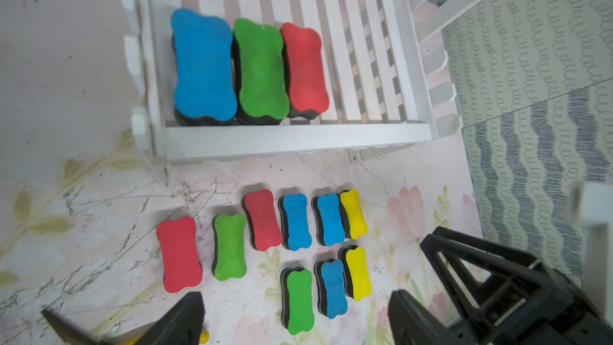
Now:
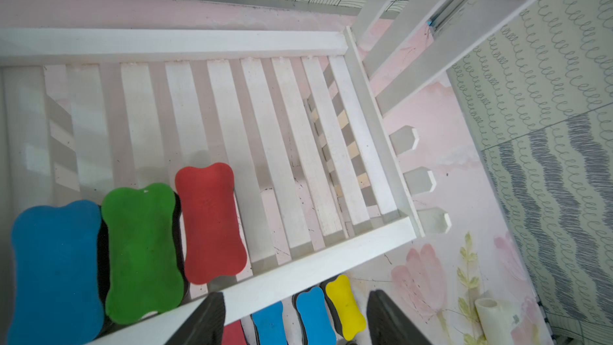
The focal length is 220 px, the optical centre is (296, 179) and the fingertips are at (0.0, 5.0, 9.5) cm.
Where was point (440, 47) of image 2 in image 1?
out of view
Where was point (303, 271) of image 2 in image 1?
[360, 133]
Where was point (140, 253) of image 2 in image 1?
[260, 70]
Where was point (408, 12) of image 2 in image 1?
out of view
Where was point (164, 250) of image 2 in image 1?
[276, 75]
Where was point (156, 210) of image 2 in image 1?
[270, 44]
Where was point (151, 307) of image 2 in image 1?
[268, 111]
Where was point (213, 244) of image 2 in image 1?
[308, 84]
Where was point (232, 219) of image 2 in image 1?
[320, 71]
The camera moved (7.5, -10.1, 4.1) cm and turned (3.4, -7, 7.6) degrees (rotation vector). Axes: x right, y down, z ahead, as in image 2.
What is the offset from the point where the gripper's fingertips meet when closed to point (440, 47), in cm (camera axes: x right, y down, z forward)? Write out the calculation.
Same point in image 1: out of view, so can't triangulate
Depth by eye: about 15.4 cm
Right of the camera: about 10.2 cm
Down from the camera: about -8.7 cm
Offset = (right, down, depth) - fingertips = (10.2, -8.7, 15.4) - (0.0, 5.0, 9.5) = (10.2, -13.7, 5.9) cm
Is that point where the fingertips would close? no
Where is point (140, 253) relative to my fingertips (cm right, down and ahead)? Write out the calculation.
Same point in image 1: (260, 70)
Lens distortion: small, but non-square pixels can throw off triangulation
Depth by eye: about 12.6 cm
Right of the camera: about -9.0 cm
Down from the camera: about 4.0 cm
Offset = (right, down, depth) - fingertips = (-9.0, 4.0, 12.6) - (0.0, 5.0, 9.5) = (-9.0, -1.0, 3.1) cm
Is that point where the fingertips would close? no
